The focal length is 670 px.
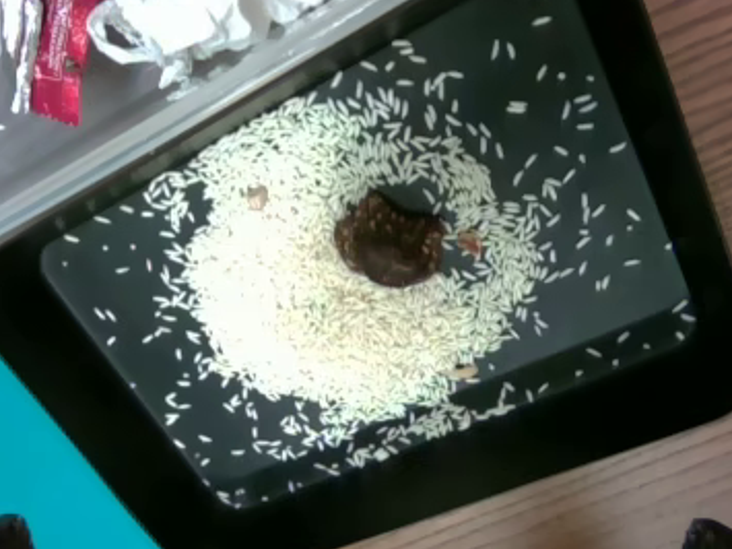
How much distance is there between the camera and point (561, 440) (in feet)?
0.942

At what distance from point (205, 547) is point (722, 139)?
0.294 m

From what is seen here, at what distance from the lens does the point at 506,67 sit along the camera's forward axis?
249 millimetres

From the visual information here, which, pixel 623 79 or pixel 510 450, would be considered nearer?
pixel 623 79

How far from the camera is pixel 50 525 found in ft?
1.189

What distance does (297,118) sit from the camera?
0.860 ft

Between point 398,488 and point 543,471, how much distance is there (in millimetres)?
70

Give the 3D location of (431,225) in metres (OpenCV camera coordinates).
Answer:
(0.026, -0.019, 0.269)

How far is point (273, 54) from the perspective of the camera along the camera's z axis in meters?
0.167

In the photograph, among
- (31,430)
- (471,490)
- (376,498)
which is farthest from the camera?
(31,430)

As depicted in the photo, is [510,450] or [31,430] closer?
[510,450]

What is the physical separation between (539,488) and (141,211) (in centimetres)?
22.8

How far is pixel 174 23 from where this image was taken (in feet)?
0.548

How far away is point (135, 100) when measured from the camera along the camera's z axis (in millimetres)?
259

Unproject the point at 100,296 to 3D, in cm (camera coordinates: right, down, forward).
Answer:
(-12.1, 1.0, 30.2)

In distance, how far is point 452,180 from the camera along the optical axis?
0.267 meters

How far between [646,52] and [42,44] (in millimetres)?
194

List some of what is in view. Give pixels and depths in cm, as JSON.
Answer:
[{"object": "black tray", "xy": [669, 382], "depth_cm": 28.3}]
